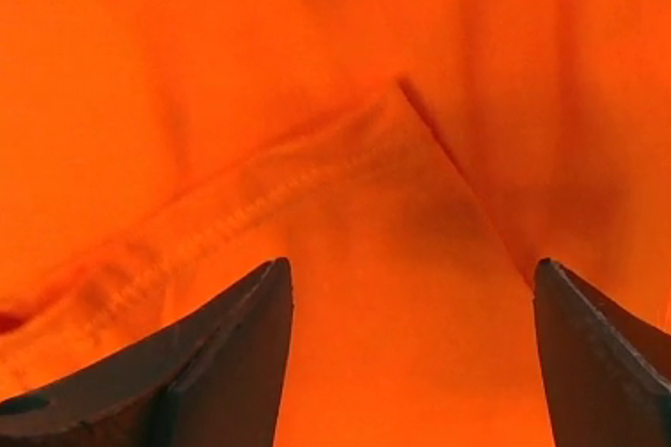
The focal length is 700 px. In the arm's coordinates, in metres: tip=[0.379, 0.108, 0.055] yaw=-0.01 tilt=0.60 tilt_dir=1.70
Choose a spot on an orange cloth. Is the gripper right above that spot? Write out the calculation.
Orange cloth: at (405, 25)
Spot straight below the gripper: (426, 218)
Offset right in the image ≈ -0.006 m
Offset up in the image ≈ 0.051 m
Image right, in the arm's axes = (cos(yaw), sin(yaw)) = (cos(-0.01), sin(-0.01)) = (1.000, -0.010)
Image up, in the arm's axes = (-sin(yaw), cos(yaw)) = (0.010, 1.000)
Move = offset right × image right + offset up × image up = -0.006 × (1.000, -0.010) + 0.051 × (0.010, 1.000) = (-0.005, 0.051) m
Target = tip + move = (0.379, 0.108) + (-0.005, 0.051) = (0.374, 0.159) m
Length of the move = √((-0.005)² + 0.051²) = 0.051 m
Lined up (within 0.02 m)? 0.051 ≥ 0.02, so no
